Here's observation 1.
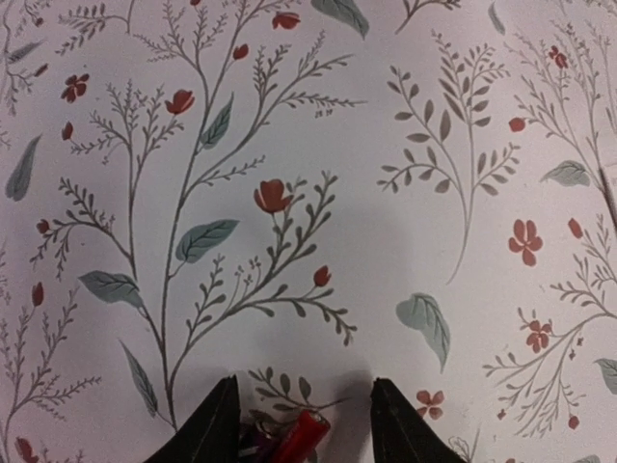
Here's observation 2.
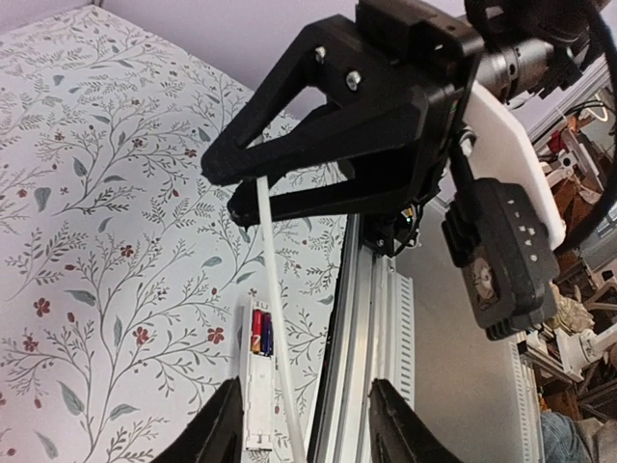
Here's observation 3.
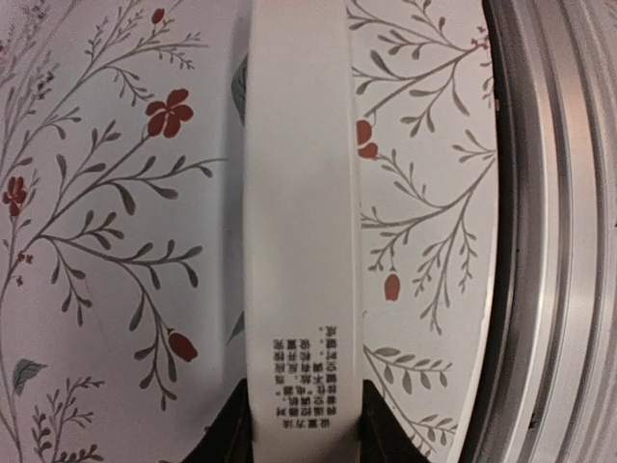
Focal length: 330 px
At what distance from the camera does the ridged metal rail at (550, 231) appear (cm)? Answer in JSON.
{"answer_cm": 10.8}
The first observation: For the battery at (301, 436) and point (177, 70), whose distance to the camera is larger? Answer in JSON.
{"answer": "point (177, 70)"}
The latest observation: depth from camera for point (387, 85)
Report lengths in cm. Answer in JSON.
{"answer_cm": 10.9}
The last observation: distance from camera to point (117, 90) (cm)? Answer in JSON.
{"answer_cm": 10.2}
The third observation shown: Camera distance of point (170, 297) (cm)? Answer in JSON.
{"answer_cm": 9.7}
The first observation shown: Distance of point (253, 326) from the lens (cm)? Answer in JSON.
{"answer_cm": 10.0}
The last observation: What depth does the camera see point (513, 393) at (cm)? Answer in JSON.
{"answer_cm": 10.3}
